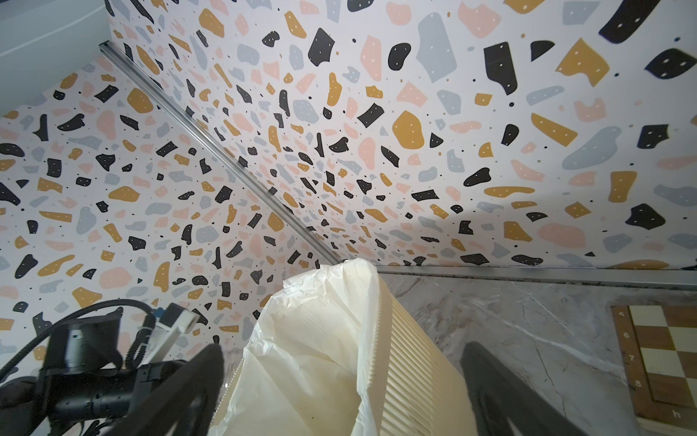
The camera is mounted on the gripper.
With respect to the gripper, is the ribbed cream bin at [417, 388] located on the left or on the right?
Confirmed: right.
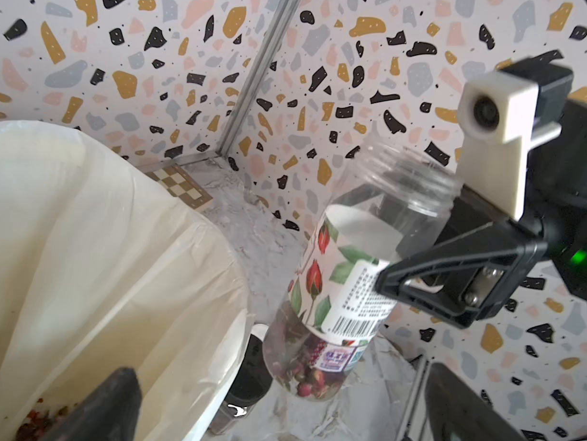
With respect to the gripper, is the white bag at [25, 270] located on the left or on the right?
Confirmed: left.
